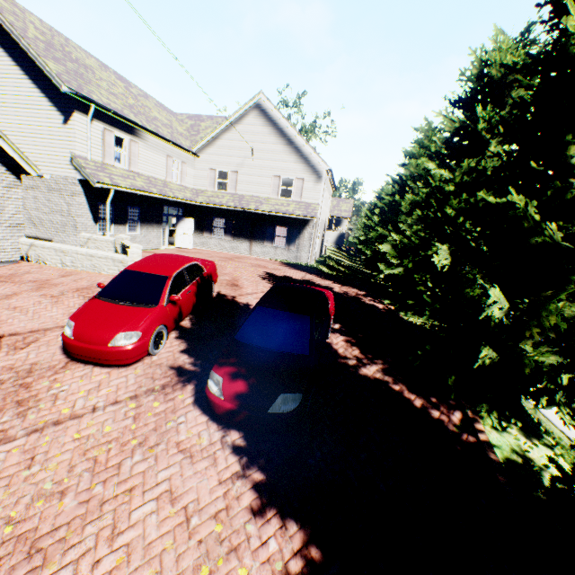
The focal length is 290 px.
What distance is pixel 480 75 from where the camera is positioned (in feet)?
32.2

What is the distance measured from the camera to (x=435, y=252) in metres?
11.2

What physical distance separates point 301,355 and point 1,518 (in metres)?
4.58

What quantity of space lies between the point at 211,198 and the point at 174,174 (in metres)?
2.89

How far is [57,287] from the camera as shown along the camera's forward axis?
9.09 m

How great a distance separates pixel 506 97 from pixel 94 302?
1438cm

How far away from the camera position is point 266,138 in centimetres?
2059

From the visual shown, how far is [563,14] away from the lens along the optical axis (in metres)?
5.53

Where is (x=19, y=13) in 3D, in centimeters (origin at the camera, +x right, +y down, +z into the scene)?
(-1229, -1258, 1317)

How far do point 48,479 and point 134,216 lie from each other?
16.0 meters

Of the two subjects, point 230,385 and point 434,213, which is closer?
point 230,385

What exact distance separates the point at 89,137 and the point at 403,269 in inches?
589

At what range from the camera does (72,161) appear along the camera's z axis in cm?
1283

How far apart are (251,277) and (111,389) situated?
7.95m

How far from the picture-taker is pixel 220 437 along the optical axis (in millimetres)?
4949

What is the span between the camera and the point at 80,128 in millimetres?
12695

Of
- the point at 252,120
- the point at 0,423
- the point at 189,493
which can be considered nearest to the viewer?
the point at 189,493

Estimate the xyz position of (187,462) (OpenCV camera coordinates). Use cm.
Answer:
(-156, 272, 447)

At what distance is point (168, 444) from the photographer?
15.5 feet

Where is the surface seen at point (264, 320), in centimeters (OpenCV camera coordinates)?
(-49, 70, 616)

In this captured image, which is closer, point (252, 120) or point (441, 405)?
point (441, 405)

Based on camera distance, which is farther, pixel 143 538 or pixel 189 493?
pixel 189 493

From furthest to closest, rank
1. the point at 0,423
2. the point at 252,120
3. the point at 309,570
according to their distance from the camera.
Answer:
the point at 252,120 → the point at 0,423 → the point at 309,570
